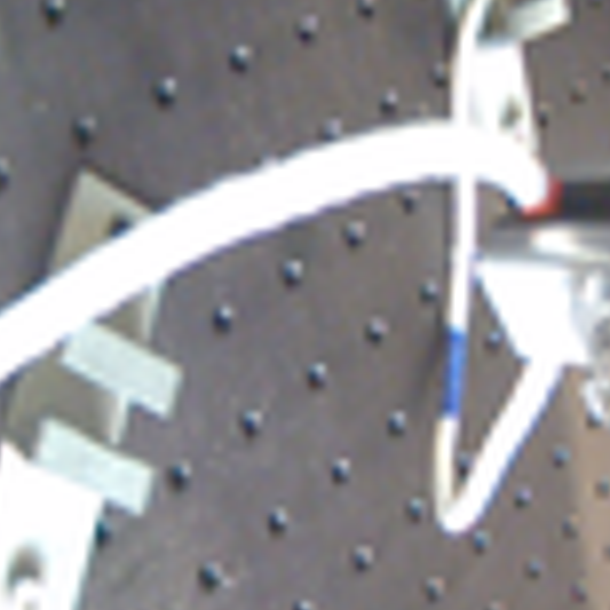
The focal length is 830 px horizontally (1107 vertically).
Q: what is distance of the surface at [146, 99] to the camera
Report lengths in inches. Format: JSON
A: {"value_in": 8.4}
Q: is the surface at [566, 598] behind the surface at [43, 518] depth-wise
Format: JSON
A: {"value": true}
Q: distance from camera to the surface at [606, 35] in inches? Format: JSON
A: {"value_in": 12.9}
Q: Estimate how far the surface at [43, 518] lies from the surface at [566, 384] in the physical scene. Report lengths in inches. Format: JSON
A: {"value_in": 8.1}
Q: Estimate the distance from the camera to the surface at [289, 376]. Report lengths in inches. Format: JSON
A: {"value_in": 9.5}
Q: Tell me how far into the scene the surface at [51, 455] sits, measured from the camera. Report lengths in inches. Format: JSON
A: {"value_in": 6.8}
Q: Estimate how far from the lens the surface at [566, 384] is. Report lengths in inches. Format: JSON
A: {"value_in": 12.4}
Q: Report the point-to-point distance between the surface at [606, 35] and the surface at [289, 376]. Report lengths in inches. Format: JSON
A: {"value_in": 7.3}
